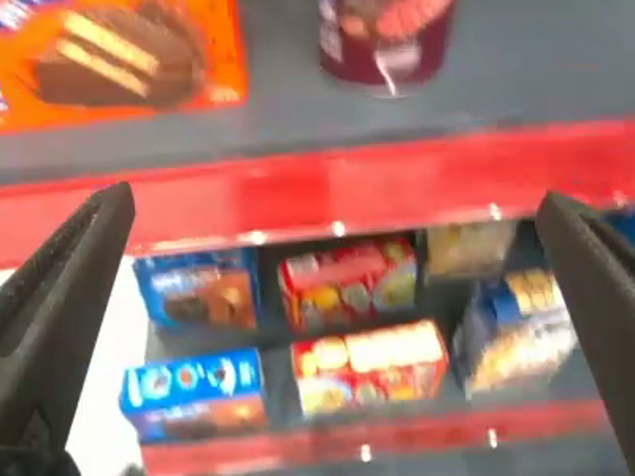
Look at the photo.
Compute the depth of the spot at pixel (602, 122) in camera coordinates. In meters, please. 0.238 meters
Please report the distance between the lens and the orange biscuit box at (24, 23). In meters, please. 0.205 meters
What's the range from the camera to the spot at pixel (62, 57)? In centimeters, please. 21.8 centimeters
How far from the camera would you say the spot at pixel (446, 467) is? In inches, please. 22.8 inches
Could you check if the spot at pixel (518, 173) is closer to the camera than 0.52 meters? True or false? true
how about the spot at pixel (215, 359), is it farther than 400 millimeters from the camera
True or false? true
